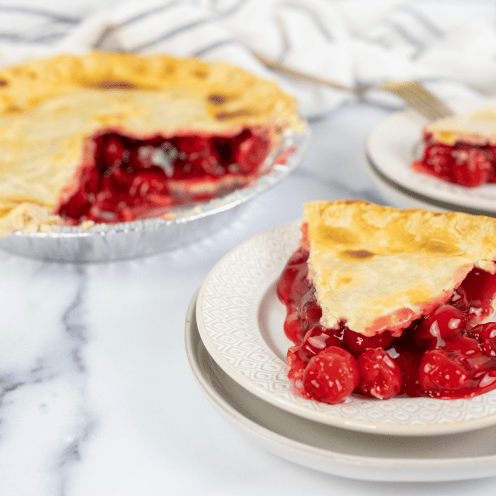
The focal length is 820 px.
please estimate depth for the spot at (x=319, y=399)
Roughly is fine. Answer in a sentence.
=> The range from the camera to the spot at (x=319, y=399) is 40 centimeters.
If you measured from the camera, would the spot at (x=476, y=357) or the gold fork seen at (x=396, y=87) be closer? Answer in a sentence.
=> Between the spot at (x=476, y=357) and the gold fork seen at (x=396, y=87), the one more in the foreground is the spot at (x=476, y=357).
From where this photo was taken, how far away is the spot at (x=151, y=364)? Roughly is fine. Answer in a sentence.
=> Along the camera's viewing axis, the spot at (x=151, y=364) is 46 centimeters out.
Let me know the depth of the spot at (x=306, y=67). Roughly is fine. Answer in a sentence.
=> From where the picture was taken, the spot at (x=306, y=67) is about 71 centimeters away.
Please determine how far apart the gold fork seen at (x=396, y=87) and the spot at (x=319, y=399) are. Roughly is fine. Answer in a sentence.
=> The gold fork seen at (x=396, y=87) and the spot at (x=319, y=399) sit about 35 centimeters from each other.
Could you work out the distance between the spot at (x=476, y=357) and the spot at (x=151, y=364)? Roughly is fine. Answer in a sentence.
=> The real-world distance between the spot at (x=476, y=357) and the spot at (x=151, y=364) is approximately 18 centimeters.
